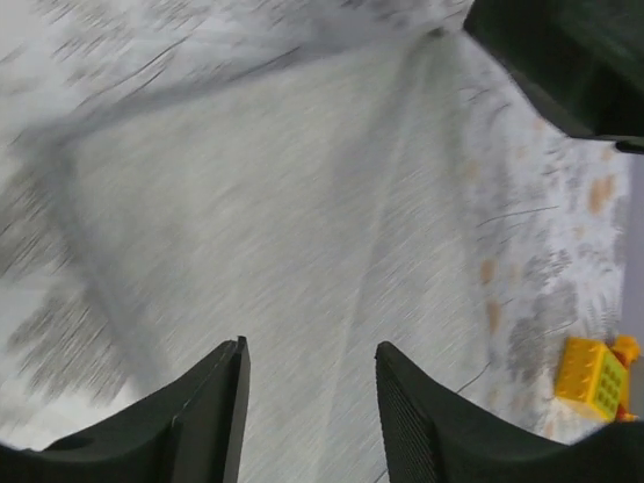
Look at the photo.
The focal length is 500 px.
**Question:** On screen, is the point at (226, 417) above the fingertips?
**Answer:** No.

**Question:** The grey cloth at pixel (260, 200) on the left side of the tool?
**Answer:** Yes

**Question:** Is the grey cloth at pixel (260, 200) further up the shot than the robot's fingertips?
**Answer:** Yes.

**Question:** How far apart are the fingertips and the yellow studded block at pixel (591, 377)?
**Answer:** My estimate: 436 mm.

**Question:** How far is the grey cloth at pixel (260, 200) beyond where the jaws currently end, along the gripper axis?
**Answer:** Roughly 100 mm.

